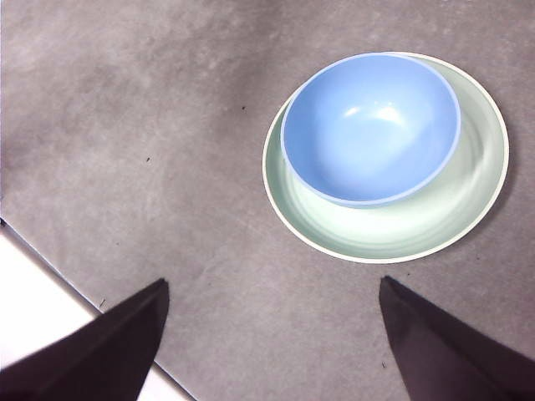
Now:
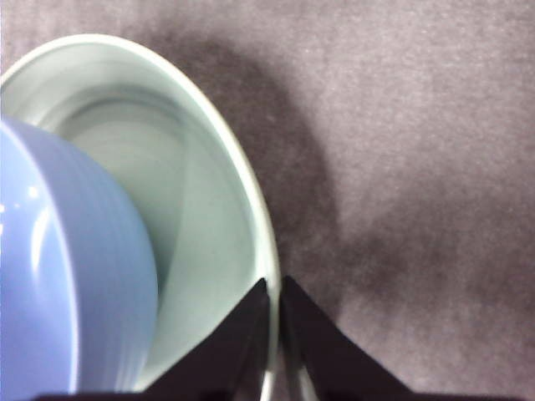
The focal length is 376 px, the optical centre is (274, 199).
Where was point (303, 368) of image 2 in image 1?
on the gripper
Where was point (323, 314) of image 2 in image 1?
on the gripper
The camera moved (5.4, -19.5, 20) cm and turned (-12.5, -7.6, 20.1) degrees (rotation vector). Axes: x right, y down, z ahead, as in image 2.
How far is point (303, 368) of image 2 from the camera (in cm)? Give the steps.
In image 1: it moves with the camera, so can't triangulate
Estimated depth ≈ 8.2 cm
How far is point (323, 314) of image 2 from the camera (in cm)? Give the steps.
In image 1: it moves with the camera, so can't triangulate
Estimated depth ≈ 9.5 cm
